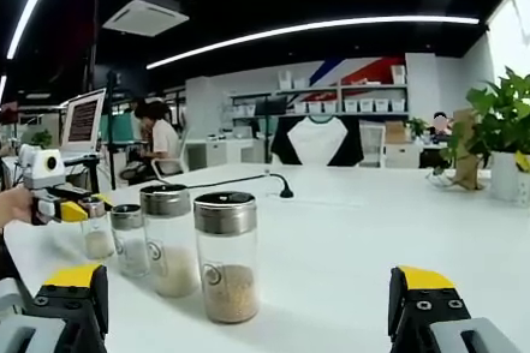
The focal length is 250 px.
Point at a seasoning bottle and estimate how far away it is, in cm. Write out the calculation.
Location: (225, 215)
Edge pixels: (199, 258), (256, 256)
Span in the image = sqrt((256 - 199)^2 + (258 - 256)^2) = 57 px
Physical span: about 4.7 cm
Distance from the camera = focal length * physical span / span in the image = 250 * 4.7 / 57 = 20.6 cm
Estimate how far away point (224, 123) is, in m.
5.965
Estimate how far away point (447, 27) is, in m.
3.140
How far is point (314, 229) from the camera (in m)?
0.431
